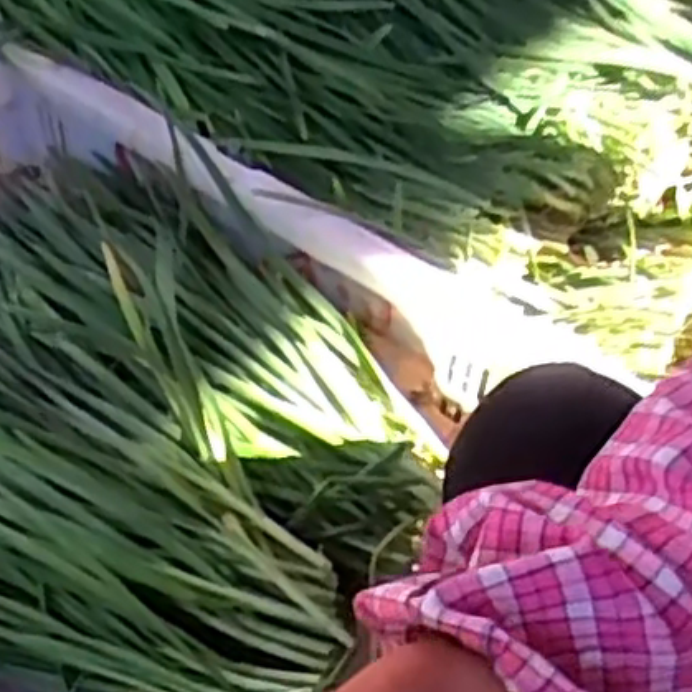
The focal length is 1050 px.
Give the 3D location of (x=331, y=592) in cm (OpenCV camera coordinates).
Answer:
(-0.7, 11.5, 48.7)

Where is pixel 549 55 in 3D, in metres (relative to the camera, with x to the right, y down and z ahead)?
(0.151, -0.217, 0.799)

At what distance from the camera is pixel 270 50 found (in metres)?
0.73

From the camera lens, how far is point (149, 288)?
0.61m

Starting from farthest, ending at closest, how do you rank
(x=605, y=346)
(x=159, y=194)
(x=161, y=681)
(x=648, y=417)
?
(x=159, y=194) → (x=605, y=346) → (x=161, y=681) → (x=648, y=417)

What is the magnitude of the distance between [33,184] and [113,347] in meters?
0.22

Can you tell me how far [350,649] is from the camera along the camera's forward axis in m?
0.47

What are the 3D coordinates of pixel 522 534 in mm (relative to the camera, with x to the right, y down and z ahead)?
(50, 54, 302)

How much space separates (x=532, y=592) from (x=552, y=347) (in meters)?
0.36

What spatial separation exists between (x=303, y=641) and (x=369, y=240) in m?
0.25

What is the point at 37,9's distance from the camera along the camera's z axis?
68.4 cm

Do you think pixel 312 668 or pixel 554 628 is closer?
pixel 554 628

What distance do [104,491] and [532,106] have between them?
1.371ft

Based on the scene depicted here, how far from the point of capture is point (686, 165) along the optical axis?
0.80 meters

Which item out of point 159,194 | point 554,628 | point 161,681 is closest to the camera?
point 554,628

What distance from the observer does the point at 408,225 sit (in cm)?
67.4

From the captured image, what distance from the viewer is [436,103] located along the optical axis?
755 millimetres

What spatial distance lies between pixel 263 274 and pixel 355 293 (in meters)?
0.06

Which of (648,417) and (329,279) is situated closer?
(648,417)

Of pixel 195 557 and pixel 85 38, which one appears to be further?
pixel 85 38

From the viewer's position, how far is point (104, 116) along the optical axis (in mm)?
683

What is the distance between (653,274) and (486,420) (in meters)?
0.28

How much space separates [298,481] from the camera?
523 millimetres
